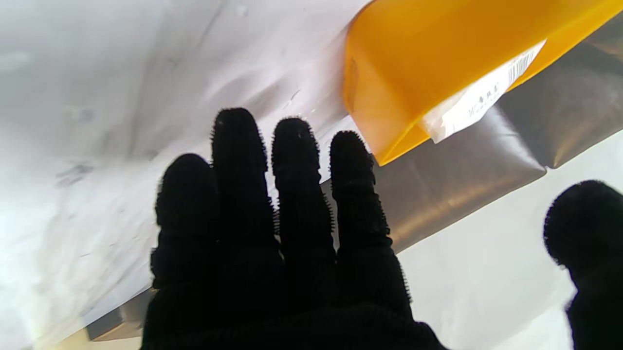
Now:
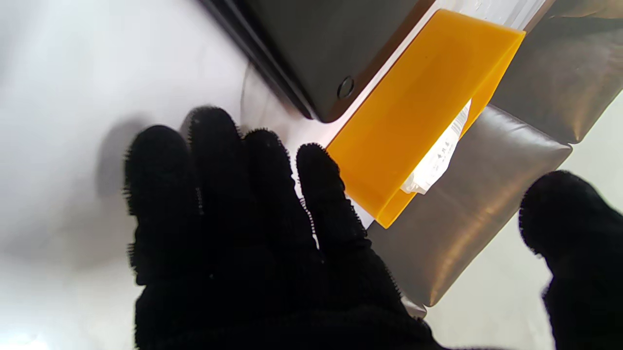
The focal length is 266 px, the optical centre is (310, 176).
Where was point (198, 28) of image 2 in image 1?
out of view
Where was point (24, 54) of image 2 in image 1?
out of view
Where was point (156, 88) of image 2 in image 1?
out of view
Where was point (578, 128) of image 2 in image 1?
[560, 155]
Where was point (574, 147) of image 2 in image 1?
[549, 171]
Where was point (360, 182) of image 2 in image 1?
[415, 59]
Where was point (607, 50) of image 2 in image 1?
[615, 94]
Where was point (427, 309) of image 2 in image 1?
hidden
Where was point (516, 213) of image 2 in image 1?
[473, 212]
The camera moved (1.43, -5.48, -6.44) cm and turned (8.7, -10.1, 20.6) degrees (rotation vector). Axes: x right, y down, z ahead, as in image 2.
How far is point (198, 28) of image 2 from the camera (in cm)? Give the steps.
Same point in image 1: out of view, so can't triangulate
Depth by eye ≈ 8.5 cm
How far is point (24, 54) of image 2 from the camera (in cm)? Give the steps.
Same point in image 1: out of view, so can't triangulate
Depth by eye ≈ 6.1 cm
